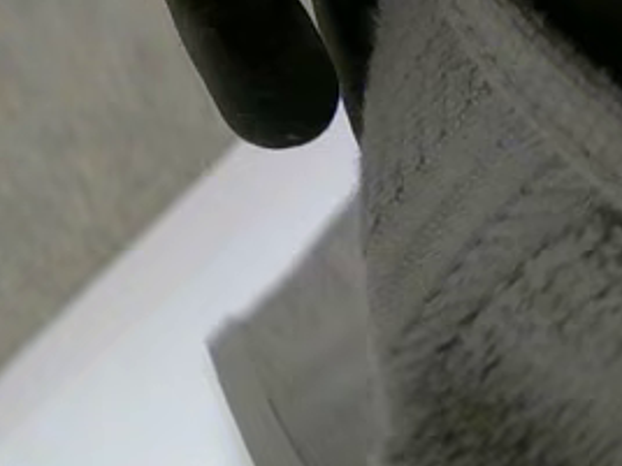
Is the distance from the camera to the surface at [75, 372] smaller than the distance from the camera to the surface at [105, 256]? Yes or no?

Yes.

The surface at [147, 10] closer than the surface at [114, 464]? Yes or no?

No.

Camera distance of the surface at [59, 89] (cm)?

Close to 64.9cm.

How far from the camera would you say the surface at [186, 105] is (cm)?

That's 68.1cm.

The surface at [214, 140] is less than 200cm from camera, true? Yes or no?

Yes.

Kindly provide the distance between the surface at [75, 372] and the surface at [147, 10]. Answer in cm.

26.3cm

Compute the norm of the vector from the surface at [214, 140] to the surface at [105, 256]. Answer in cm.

Best guess: 12.1cm.

